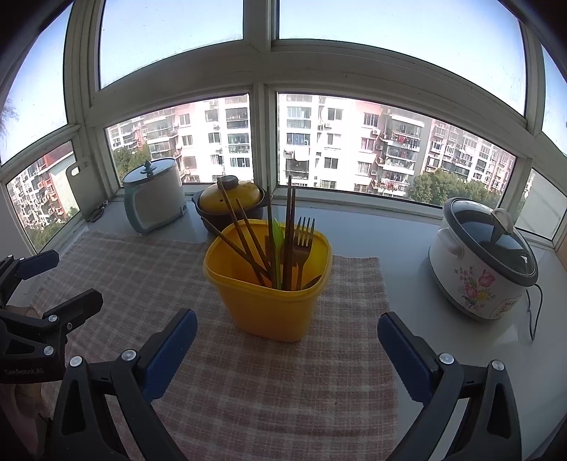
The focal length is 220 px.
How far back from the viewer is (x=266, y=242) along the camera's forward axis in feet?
1.034

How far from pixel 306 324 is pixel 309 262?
0.272 feet

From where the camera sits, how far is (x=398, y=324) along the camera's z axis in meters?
0.087

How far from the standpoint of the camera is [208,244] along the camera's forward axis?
18.68 inches

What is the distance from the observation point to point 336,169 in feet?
1.918

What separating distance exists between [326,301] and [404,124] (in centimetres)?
49.9

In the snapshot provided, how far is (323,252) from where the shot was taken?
27.2 cm

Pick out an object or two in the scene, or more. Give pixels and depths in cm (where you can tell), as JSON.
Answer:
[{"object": "yellow plastic bin", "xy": [269, 301], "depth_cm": 22.0}, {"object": "green utensil", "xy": [277, 245], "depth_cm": 28.2}, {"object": "pale grey desk", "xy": [408, 248], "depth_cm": 46.6}, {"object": "white floral rice cooker", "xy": [482, 262]}, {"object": "fork", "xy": [304, 241], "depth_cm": 28.1}]

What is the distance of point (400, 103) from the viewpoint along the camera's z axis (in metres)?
0.400

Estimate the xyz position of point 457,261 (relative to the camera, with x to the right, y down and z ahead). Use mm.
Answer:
(303, 26, 295)

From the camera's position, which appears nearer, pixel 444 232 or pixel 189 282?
pixel 444 232

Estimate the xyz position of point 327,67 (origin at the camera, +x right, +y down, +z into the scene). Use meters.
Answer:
(0.092, -0.392, 0.353)

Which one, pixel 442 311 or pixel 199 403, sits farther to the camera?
pixel 442 311

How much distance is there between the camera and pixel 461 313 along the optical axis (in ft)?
1.037

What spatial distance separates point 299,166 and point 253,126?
0.178m

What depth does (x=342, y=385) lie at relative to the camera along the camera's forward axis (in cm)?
25.0

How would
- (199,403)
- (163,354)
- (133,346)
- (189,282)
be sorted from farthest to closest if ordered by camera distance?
(189,282), (133,346), (199,403), (163,354)

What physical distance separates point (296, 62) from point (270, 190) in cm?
36.6
